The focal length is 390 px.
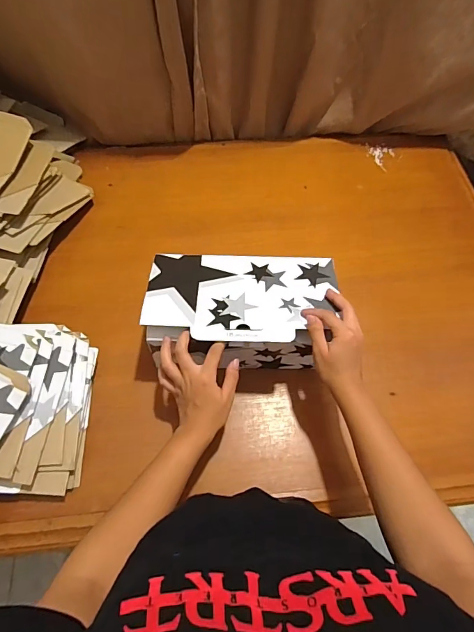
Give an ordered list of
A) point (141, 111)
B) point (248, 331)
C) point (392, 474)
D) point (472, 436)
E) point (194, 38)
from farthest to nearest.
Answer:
1. point (141, 111)
2. point (194, 38)
3. point (472, 436)
4. point (248, 331)
5. point (392, 474)

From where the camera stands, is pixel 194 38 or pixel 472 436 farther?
pixel 194 38

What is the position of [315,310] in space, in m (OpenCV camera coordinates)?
(0.106, -0.008, 0.529)

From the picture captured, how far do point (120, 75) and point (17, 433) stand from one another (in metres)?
0.631

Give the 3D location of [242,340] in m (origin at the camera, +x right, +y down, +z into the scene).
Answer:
(0.007, 0.032, 0.521)

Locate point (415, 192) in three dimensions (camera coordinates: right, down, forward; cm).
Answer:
(37.6, -26.1, 83.1)

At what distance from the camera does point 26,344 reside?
559 millimetres

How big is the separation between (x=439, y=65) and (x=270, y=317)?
0.587 meters

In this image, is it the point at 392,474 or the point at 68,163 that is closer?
the point at 392,474

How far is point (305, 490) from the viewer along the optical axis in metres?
0.542

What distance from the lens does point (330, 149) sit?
2.861 ft

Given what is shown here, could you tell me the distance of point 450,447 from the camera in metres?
0.589

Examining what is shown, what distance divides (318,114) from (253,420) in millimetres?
675

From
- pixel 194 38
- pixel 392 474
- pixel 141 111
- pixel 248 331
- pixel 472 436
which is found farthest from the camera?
pixel 141 111

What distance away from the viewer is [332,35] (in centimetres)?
72.4

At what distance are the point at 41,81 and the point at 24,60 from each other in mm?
41

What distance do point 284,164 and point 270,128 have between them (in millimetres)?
108

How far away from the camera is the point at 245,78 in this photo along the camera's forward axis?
783 mm

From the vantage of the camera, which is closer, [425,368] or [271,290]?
[271,290]

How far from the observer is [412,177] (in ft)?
2.787

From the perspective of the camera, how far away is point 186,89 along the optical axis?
29.18 inches

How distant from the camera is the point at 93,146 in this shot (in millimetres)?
867

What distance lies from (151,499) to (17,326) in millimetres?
327
